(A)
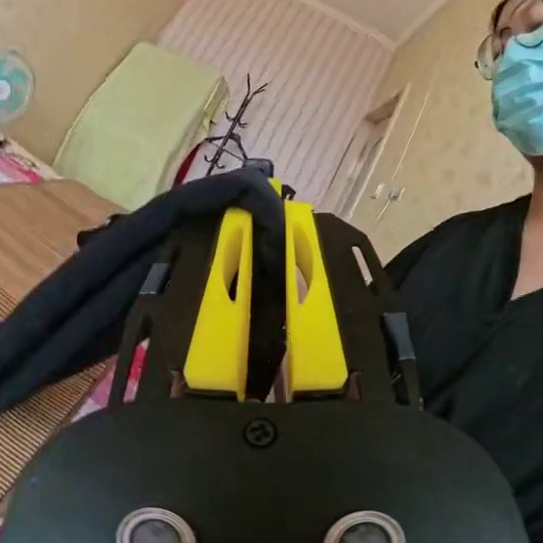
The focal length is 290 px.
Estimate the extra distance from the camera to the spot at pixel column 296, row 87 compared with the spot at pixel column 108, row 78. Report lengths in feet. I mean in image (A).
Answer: around 1.7ft
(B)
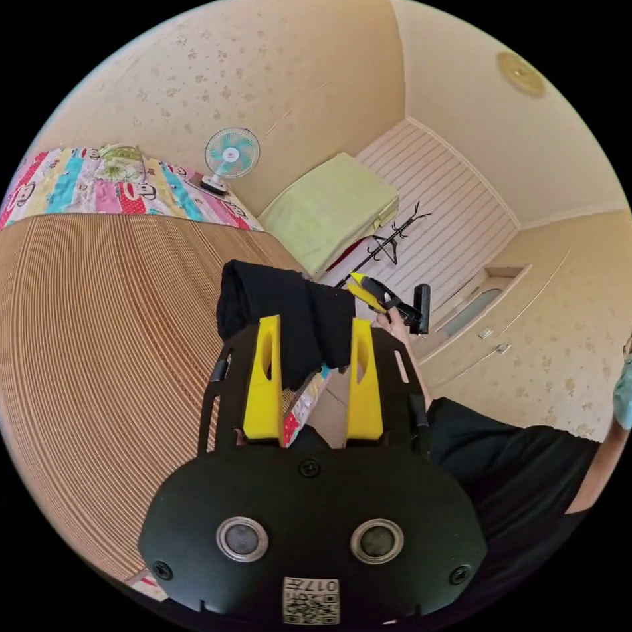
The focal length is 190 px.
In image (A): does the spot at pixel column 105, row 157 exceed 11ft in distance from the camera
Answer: no
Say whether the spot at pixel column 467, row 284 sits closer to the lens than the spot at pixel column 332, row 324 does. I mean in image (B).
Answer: no
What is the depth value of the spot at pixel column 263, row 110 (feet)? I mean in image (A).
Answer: around 7.6ft
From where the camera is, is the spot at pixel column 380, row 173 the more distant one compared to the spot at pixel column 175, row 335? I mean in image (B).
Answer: yes
